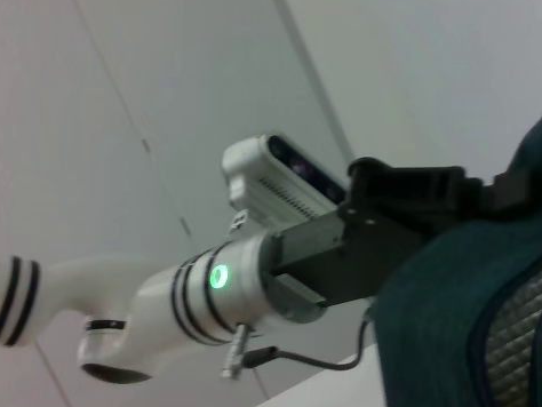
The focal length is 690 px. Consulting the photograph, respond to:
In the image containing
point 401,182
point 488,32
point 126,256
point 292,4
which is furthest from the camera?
point 292,4

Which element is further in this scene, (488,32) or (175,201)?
(175,201)

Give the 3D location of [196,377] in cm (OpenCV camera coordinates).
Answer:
(-14.9, 34.8, 138.9)

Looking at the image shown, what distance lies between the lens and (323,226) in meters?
0.34

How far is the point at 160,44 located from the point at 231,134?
21.1 cm

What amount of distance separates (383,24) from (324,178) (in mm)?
522

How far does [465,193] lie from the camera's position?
0.27 metres

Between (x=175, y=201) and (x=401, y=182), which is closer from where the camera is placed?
(x=401, y=182)

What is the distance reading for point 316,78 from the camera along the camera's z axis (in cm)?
126.0

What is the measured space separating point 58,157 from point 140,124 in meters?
0.16

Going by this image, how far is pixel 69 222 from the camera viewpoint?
133.9 cm

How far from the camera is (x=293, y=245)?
35.6cm

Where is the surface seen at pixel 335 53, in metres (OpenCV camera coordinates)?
(0.103, -0.238, 1.099)

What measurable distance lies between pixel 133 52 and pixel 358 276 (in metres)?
1.08

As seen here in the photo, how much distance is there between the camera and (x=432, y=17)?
0.76m

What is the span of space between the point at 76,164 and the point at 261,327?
1021 millimetres

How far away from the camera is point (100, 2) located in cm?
131.3

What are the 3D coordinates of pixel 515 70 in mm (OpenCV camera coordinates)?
(233, -127, 656)

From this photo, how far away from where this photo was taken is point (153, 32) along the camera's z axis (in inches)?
52.12

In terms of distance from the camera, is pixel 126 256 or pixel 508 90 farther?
pixel 508 90

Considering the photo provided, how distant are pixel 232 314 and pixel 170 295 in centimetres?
5.4

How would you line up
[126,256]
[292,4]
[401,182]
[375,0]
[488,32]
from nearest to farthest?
1. [401,182]
2. [126,256]
3. [488,32]
4. [375,0]
5. [292,4]

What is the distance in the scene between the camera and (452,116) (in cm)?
81.3
